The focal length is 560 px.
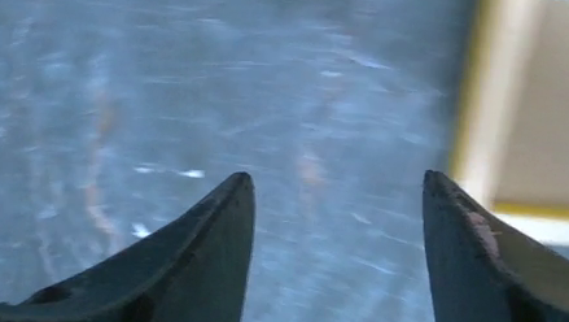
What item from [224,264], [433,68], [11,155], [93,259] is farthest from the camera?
[93,259]

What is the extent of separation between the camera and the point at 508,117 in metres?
0.244

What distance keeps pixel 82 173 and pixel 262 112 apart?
0.098 m

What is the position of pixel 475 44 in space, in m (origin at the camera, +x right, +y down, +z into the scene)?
(0.081, -0.049, 0.229)

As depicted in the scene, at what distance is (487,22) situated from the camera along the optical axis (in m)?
0.222

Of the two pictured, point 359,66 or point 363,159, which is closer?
point 359,66

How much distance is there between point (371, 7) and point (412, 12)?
18mm

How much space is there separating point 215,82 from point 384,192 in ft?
0.317

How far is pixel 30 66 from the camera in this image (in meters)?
0.261

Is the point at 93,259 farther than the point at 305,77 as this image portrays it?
Yes

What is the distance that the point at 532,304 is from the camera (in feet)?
0.208

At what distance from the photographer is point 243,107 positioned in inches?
10.17

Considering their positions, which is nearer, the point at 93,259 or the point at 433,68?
the point at 433,68

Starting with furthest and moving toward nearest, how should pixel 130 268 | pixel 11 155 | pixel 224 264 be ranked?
pixel 11 155 → pixel 224 264 → pixel 130 268

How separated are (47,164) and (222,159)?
0.087 metres

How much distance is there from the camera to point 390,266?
0.975ft

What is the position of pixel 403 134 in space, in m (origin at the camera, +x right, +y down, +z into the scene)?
(0.056, -0.012, 0.256)

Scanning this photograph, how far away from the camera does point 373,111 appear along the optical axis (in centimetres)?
25.2

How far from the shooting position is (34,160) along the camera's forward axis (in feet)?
0.943

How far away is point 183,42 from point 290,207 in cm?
9.6

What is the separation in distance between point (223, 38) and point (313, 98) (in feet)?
0.155

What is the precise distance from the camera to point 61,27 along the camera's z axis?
0.249 metres

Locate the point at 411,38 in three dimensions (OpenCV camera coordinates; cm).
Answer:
(5.4, -5.2, 23.2)
